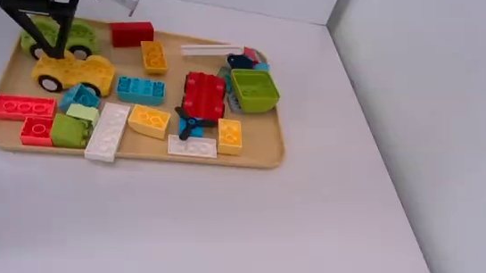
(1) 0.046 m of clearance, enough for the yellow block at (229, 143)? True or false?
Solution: True
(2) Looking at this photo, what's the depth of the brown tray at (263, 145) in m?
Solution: Its depth is about 0.525 m.
